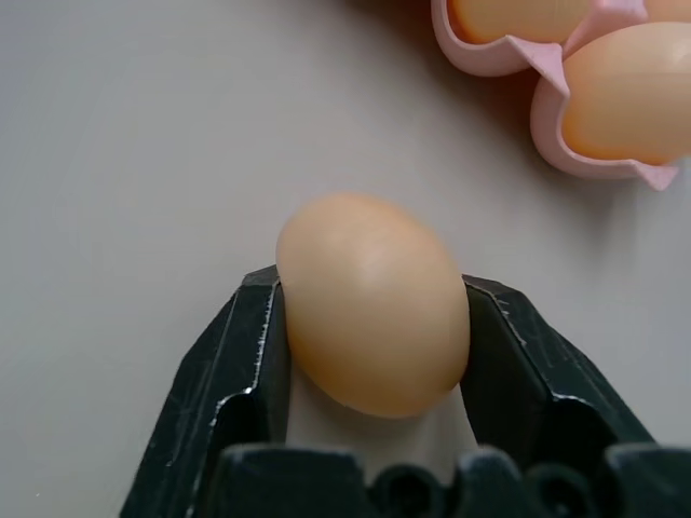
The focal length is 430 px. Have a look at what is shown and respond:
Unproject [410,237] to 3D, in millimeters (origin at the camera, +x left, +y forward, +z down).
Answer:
(-14, 83, -4)

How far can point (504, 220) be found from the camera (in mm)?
124

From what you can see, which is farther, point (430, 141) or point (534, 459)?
point (430, 141)

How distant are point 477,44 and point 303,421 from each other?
0.363 ft

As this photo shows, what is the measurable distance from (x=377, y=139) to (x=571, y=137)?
54 mm

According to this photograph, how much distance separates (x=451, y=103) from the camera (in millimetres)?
139

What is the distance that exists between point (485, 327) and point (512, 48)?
8.0cm

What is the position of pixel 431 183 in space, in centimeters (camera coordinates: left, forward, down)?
(-2.6, 12.4, -2.1)

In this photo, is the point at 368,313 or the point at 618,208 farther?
the point at 618,208

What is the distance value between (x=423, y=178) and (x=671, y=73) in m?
0.065

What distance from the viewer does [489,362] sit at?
7.6 centimetres

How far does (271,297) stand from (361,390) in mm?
24

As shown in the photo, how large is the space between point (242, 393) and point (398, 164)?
8.6cm

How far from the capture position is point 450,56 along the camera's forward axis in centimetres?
13.2

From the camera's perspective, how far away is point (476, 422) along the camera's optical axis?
0.080 metres

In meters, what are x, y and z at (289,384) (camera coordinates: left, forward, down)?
(0.010, 0.085, 0.025)

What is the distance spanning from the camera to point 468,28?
12.0 centimetres

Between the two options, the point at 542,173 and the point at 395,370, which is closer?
the point at 395,370

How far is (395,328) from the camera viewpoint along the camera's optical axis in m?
0.075

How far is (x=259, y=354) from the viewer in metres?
0.065

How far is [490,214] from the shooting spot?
0.124 m
